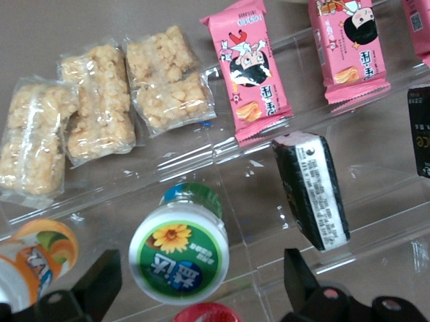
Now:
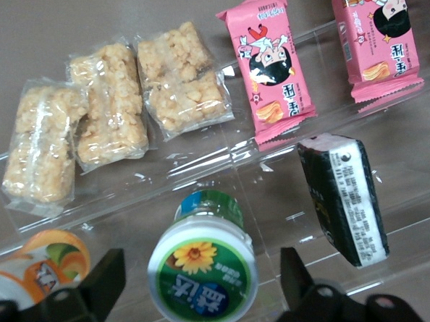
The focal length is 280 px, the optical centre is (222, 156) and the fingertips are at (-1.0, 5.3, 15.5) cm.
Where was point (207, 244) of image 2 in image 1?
[182, 226]
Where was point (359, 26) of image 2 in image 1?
[331, 33]
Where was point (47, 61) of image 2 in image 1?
[39, 60]
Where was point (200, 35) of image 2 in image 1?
[185, 39]
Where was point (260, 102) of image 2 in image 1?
[240, 102]
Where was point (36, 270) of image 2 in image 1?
[27, 254]
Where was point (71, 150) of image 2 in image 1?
[61, 145]
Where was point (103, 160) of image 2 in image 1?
[92, 155]
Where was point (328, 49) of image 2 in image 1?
[306, 54]
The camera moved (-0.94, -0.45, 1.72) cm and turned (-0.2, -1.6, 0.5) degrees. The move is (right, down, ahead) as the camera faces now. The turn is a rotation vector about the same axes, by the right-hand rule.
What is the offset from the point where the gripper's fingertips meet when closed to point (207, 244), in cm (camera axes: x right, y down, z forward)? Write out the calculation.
In image 1: (182, 226)
Lens distortion: small
Corrected for the turn = (182, 226) rotated by (0.2, 1.6, -0.5) degrees = (191, 225)
Disparity in y = 225 - 244 = -19 px
Pixels from centre = 225 - 156 = 69 px
Depth = (focal length * move down - pixels from centre * move ahead) / disparity = (280 * (-0.45) - 69 * 1.72) / (-19) = (-126 - 118.68) / (-19) = -244.68 / (-19) = 12.9 cm
Right of the camera = (x - centre x) * depth / focal length = (207 - 222) * 12.9 / 280 = -0.7 cm
Down from the camera = (y - centre y) * depth / focal length = (244 - 156) * 12.9 / 280 = 4.1 cm
Offset = (right, down, depth) - fingertips = (-0.7, 4.1, 12.9) - (-1.0, 5.3, 15.5) = (0.3, -1.2, -2.6) cm
Between the fingers? maybe
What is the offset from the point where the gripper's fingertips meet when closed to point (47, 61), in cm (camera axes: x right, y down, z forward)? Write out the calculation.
In image 1: (39, 60)
Lens distortion: small
Corrected for the turn = (39, 60) rotated by (0.2, 1.6, -0.5) degrees = (49, 62)
Disparity in x = 49 - 47 = 2 px, too small to triangulate
Estimated depth ~ 28.8 cm
Right of the camera ~ -18.3 cm
Down from the camera ~ -9.9 cm
Offset = (right, down, depth) - fingertips = (-18.3, -9.9, 28.8) - (-1.0, 5.3, 15.5) = (-17.3, -15.2, 13.3) cm
Between the fingers? no
